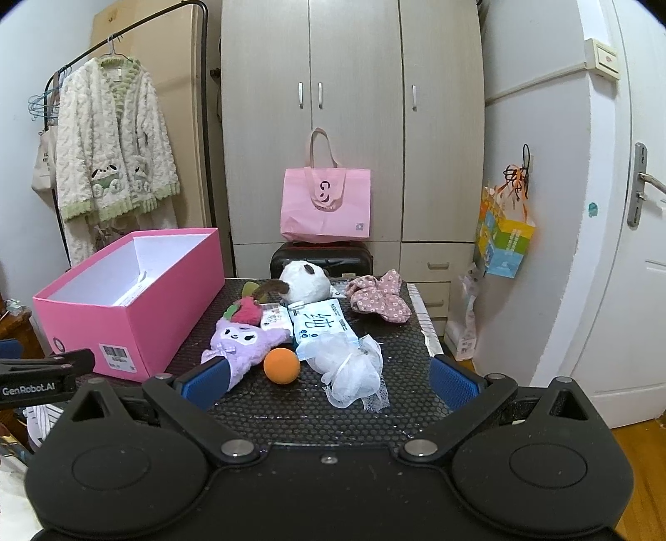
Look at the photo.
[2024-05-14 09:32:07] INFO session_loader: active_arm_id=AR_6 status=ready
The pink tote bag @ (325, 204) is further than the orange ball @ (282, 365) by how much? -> ~0.733 meters
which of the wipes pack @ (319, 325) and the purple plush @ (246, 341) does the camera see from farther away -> the wipes pack
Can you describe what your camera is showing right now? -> Dark robot arms or grippers face a table covered in dark textured material with a pink box, plush toys, an orange ball and some packs, with a wardrobe, a clothes rack and a white door behind.
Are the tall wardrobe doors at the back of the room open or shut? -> The tall wardrobe doors are shut.
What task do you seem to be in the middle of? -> Probably sorting items into a box
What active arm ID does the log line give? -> AR_6
